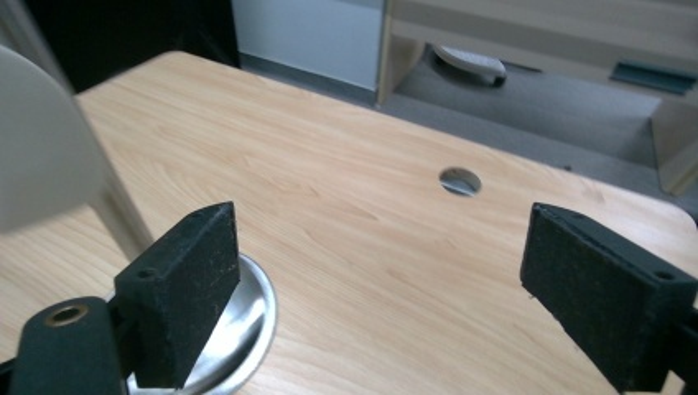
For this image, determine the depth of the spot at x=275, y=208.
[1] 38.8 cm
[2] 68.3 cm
1
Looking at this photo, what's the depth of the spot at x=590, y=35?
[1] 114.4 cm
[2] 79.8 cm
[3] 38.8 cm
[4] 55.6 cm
1
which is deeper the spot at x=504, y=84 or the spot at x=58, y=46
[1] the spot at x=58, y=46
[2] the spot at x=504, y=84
2
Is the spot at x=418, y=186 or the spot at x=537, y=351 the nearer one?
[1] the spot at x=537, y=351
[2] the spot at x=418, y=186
1
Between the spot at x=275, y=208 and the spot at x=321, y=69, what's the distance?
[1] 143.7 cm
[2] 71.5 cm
1
